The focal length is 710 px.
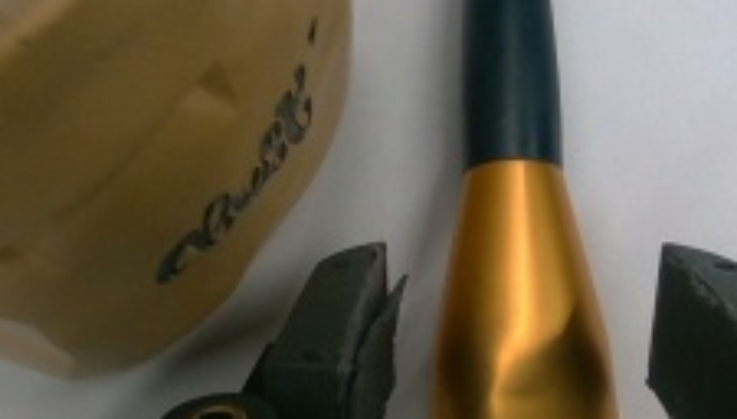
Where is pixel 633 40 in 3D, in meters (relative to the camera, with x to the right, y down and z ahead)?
(0.052, -0.033, 0.136)

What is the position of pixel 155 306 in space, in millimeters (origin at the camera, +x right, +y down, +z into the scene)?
(-29, 14, 104)

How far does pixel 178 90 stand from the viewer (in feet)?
0.246

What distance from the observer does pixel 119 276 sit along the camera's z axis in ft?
0.299

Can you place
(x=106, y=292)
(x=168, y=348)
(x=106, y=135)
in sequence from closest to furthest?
(x=106, y=135) < (x=106, y=292) < (x=168, y=348)

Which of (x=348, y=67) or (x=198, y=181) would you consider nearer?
(x=198, y=181)

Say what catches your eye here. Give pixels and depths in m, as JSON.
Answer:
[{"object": "makeup brush", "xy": [522, 319], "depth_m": 0.089}]

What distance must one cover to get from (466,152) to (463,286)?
0.021 meters

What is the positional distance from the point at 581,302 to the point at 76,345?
66 mm

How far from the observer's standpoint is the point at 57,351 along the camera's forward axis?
0.315ft

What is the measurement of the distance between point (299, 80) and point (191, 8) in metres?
0.032

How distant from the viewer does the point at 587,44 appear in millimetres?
137

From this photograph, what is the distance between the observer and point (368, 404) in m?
0.079

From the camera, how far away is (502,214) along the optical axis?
0.095 m

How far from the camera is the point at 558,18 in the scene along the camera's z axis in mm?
138

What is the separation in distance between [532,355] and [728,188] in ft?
0.217

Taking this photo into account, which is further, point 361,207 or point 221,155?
point 361,207

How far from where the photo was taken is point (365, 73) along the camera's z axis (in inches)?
5.48
